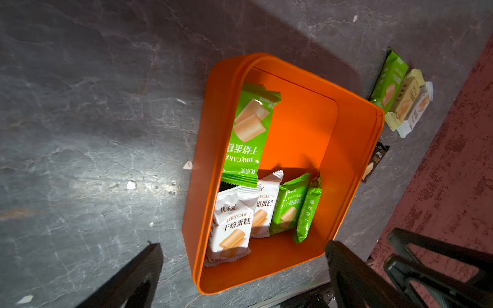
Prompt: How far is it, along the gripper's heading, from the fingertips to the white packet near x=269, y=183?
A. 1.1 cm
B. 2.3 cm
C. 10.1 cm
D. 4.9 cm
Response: C. 10.1 cm

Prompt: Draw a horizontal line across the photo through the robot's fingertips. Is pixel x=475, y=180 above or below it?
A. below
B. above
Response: B. above

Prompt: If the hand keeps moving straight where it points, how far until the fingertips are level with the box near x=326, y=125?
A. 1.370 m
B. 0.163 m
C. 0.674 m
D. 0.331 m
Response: B. 0.163 m

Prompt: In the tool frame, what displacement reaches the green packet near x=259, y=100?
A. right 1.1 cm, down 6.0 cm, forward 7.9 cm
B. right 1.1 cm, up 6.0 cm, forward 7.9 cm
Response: B. right 1.1 cm, up 6.0 cm, forward 7.9 cm

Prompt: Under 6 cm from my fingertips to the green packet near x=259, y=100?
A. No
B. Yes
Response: A. No

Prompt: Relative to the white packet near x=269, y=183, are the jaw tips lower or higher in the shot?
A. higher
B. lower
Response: B. lower

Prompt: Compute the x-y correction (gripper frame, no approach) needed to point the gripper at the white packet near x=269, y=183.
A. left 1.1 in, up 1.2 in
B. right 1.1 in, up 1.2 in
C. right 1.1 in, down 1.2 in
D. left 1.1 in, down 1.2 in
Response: C. right 1.1 in, down 1.2 in

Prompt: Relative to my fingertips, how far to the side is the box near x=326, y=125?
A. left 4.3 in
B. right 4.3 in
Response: B. right 4.3 in

